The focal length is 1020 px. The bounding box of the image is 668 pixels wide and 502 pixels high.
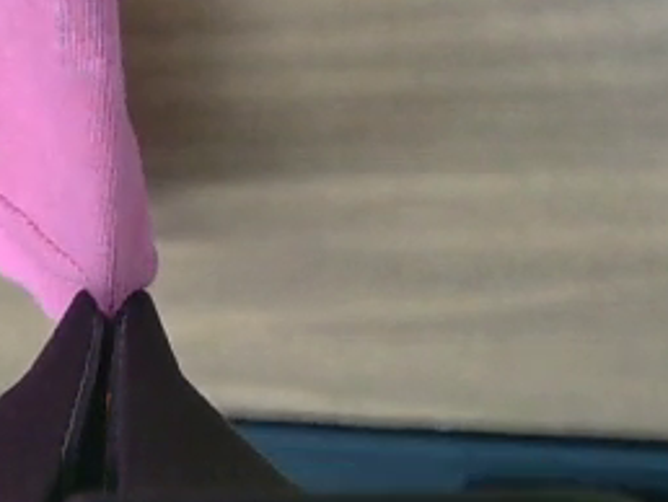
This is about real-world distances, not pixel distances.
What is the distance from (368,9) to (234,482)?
0.076 m

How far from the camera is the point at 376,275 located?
0.580ft

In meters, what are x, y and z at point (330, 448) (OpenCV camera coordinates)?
(-0.001, 0.041, 0.216)

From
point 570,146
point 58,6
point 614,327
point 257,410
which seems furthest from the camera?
point 257,410

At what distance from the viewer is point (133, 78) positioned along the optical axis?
0.147 meters

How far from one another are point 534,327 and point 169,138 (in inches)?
2.84

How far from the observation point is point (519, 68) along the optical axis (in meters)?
0.144

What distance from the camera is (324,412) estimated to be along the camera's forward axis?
0.207m

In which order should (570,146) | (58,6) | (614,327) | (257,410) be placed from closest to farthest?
1. (58,6)
2. (570,146)
3. (614,327)
4. (257,410)

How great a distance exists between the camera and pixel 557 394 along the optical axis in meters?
0.197

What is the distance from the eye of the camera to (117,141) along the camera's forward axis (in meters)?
0.138

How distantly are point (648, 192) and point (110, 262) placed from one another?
0.080m

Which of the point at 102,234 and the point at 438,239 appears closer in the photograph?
the point at 102,234

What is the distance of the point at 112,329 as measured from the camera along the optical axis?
12.7cm

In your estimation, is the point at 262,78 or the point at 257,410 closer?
the point at 262,78

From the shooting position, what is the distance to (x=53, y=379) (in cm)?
10.6

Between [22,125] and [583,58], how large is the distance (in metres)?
0.080

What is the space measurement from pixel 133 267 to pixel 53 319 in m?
0.048

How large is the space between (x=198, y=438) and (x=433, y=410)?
4.61 inches

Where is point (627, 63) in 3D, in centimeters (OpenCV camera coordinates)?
(3.9, -2.5, 14.2)

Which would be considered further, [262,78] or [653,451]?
[653,451]

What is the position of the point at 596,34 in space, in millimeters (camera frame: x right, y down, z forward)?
(34, -29, 139)

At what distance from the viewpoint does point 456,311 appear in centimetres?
18.2
